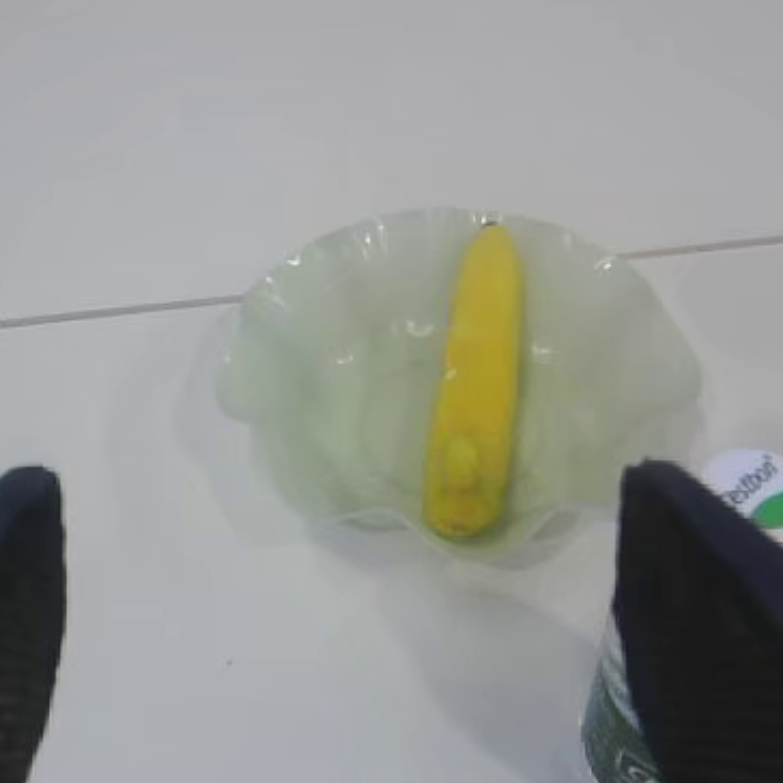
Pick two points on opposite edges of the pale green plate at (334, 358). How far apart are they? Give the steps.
True span ≈ 22.6 cm
Edge pixels: (238, 329), (690, 429)
Apparent span = √((690 − 238)² + (429 − 329)²) = 463 px
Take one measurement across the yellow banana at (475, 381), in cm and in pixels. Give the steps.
True span ≈ 3.6 cm
Edge pixels: (443, 377), (518, 387)
Apparent span = √((518 − 443)² + (387 − 377)²) = 76 px
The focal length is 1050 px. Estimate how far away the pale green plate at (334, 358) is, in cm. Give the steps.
Distance = focal length × true span / apparent span = 1050 × 22.6 / 463 = 51.3 cm
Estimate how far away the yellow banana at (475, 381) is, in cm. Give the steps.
Distance = focal length × true span / apparent span = 1050 × 3.6 / 76 = 49.7 cm
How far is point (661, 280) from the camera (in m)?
0.598
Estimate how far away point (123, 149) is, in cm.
73.3
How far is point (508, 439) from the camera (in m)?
0.488
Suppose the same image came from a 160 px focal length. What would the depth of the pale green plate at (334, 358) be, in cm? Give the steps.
Distance = focal length × true span / apparent span = 160 × 22.6 / 463 = 7.8 cm
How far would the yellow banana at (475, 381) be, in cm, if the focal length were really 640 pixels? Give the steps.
Distance = focal length × true span / apparent span = 640 × 3.6 / 76 = 30.3 cm
